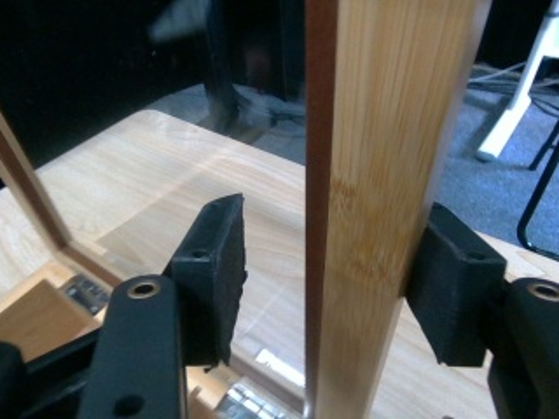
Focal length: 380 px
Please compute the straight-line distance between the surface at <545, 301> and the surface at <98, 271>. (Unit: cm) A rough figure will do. 25 centimetres.
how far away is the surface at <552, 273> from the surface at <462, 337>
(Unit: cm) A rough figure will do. 30 centimetres.
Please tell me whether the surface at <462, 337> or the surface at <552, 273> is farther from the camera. The surface at <552, 273>.
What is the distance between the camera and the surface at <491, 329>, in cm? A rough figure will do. 7 centimetres.
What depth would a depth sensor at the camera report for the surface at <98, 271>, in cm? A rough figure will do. 25 centimetres.
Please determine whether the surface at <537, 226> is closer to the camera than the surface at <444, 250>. No.
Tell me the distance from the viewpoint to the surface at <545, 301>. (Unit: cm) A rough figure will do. 6 centimetres.
